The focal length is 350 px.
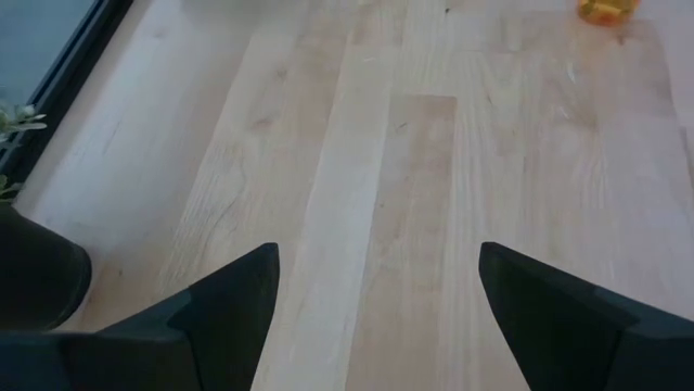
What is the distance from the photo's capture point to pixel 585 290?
7.2cm

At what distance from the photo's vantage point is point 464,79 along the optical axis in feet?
0.874

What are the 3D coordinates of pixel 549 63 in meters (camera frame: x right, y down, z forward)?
(0.149, -0.101, 0.260)

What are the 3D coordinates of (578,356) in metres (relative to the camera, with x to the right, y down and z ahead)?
(0.045, 0.031, 0.068)

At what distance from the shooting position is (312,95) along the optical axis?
285mm

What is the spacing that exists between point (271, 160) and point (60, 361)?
0.235 meters

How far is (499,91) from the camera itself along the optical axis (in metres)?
0.257

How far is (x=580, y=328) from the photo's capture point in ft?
0.219

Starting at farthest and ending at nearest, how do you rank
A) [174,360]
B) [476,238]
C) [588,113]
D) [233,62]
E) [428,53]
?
[233,62]
[428,53]
[588,113]
[476,238]
[174,360]

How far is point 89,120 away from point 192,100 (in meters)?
0.100

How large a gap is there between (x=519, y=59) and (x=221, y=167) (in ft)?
0.797

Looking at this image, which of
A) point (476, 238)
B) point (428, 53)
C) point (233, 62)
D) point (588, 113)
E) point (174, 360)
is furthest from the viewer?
point (233, 62)

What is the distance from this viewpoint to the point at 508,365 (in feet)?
0.610

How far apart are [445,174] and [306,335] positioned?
0.446 feet

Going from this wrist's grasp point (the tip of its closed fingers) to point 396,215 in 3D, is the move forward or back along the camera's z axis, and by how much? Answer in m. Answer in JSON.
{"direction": "forward", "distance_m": 0.121}

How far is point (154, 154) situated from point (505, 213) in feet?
0.885

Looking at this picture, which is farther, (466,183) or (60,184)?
(60,184)

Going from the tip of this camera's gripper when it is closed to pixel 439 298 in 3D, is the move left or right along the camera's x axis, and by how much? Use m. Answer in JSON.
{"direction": "right", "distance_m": 0.043}

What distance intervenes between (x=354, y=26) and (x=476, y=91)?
0.412ft

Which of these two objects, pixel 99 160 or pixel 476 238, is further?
pixel 99 160

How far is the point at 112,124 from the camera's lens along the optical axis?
1.009 feet

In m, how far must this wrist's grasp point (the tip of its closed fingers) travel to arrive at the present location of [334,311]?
0.115

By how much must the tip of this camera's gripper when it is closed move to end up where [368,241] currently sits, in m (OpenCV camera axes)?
(0.002, 0.009, 0.117)

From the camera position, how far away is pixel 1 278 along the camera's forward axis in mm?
184

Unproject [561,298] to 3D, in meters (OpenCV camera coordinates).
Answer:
(0.043, 0.020, 0.072)

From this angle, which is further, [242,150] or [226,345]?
[242,150]

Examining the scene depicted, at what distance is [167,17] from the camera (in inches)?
14.05
